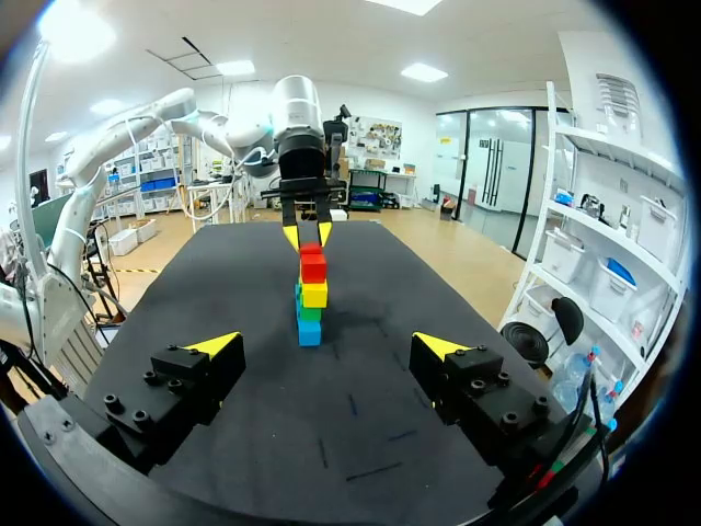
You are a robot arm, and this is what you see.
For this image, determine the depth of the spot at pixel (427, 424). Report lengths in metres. About 0.196 m from the camera.
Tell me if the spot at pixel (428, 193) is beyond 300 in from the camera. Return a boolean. false
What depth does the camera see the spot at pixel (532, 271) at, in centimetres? Maybe 105.6 cm.
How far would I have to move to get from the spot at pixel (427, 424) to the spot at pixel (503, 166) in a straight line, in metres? Roughly 4.142 m.
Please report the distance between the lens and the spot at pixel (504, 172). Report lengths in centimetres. Its depth is about 288.1 cm.
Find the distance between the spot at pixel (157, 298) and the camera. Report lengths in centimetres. The camera is 36.1 cm from the spot at pixel (157, 298).
